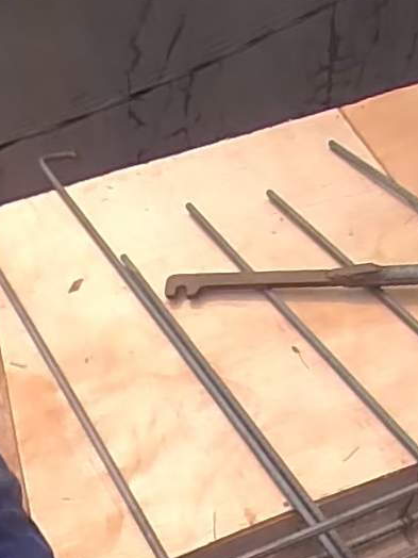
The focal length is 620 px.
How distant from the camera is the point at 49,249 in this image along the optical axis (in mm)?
876

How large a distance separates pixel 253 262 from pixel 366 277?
0.466 ft

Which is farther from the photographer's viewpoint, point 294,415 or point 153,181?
point 153,181

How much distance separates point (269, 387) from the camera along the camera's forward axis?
67.1 centimetres

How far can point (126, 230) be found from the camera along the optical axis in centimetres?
86.6

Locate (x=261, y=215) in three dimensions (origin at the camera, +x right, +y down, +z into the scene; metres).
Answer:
(0.072, -0.077, 0.855)

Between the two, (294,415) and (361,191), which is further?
(361,191)

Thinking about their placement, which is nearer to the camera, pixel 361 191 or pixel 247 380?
pixel 247 380

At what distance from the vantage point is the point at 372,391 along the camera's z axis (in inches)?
25.58

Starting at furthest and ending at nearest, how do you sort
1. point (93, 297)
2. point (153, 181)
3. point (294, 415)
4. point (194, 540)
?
point (153, 181)
point (93, 297)
point (294, 415)
point (194, 540)

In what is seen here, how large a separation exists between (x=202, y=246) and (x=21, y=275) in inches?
9.37

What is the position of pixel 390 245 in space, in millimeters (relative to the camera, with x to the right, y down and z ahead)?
(233, -39, 795)

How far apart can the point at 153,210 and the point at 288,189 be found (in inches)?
7.25

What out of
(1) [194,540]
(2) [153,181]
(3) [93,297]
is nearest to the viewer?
(1) [194,540]

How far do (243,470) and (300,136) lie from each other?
53.8 centimetres

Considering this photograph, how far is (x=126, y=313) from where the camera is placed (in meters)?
0.774

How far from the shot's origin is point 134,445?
2.124ft

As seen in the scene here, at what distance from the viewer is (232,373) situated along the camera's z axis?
0.693 metres

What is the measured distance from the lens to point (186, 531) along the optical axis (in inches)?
22.57

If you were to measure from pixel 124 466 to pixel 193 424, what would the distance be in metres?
0.083

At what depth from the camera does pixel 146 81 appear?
1.905 m

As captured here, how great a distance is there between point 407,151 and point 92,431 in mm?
576

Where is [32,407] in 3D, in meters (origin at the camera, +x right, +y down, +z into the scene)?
(-0.193, 0.145, 0.700)
